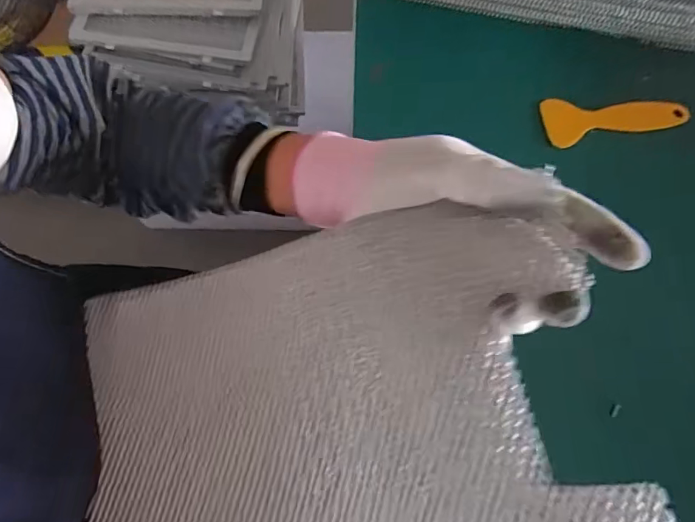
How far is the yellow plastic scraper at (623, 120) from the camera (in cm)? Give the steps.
Opposite edges: (539, 118), (688, 122)
Real span ~ 13.2 cm
Apparent span = sqrt((688 - 539)**2 + (122 - 118)**2) = 149 px
Focal length ~ 480 px
Depth = focal length * real span / apparent span = 480 * 13.2 / 149 = 42.5 cm
